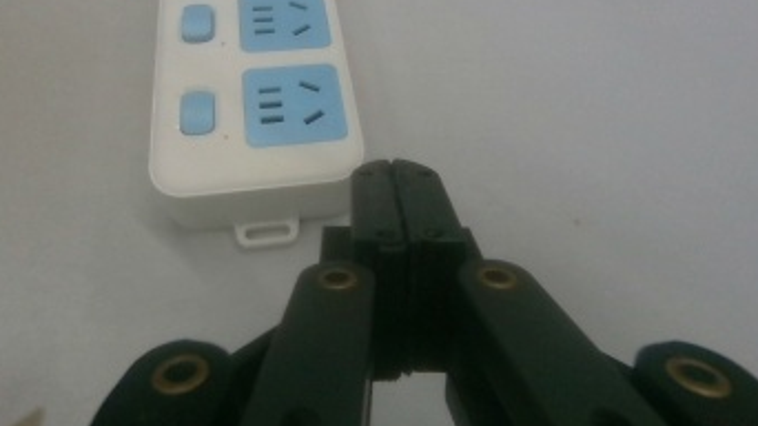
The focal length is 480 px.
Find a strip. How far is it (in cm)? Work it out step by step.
Location: (244, 67)
Edge pixels: (154, 74), (349, 74)
Span in the image = 349 - 154 = 195 px
Real span ≈ 7.1 cm
Depth = focal length · real span / span in the image = 480 · 7.1 / 195 = 17.5 cm
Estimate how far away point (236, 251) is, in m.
0.171
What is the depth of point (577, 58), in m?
0.231
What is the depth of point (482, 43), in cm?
23.2
